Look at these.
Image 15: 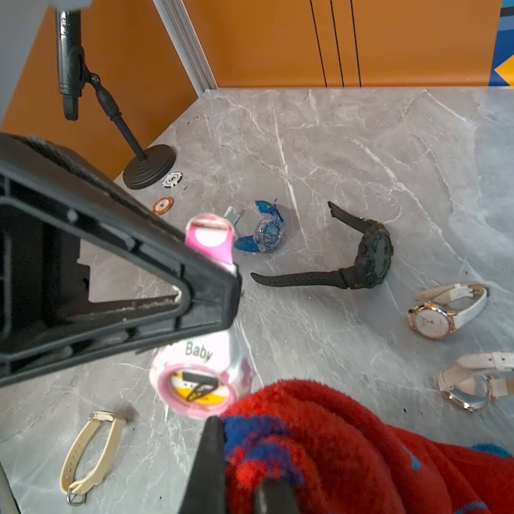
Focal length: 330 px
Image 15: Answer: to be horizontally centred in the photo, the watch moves left.
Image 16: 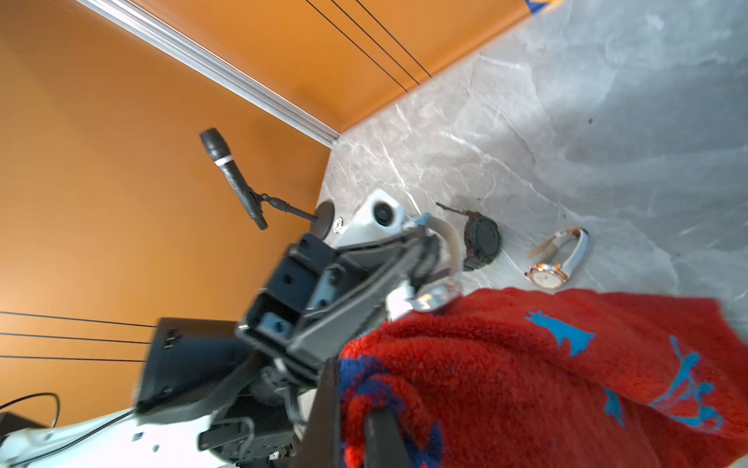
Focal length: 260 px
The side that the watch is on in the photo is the right.
